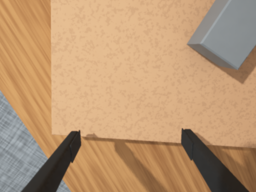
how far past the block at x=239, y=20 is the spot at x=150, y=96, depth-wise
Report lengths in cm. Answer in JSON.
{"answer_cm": 4.0}
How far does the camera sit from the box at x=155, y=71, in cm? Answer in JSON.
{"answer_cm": 15.9}
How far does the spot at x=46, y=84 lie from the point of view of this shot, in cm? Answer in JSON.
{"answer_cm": 20.3}
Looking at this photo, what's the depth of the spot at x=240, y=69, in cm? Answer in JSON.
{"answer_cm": 16.0}
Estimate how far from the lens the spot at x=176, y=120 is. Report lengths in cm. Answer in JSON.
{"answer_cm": 16.9}
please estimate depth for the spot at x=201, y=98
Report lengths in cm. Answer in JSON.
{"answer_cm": 16.5}
